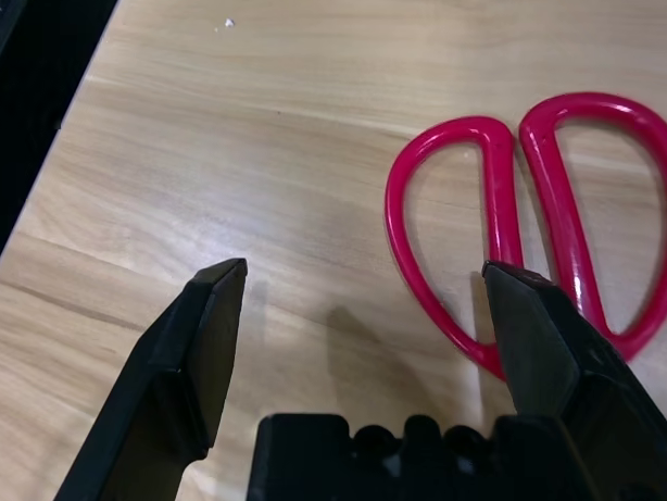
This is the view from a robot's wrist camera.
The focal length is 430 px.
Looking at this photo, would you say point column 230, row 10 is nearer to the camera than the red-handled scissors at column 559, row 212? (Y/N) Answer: N.
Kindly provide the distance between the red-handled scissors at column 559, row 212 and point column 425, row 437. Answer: 9.3 centimeters.
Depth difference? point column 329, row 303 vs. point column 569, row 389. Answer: 6.6 centimeters.
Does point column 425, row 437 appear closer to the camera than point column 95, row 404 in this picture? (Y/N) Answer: Y.
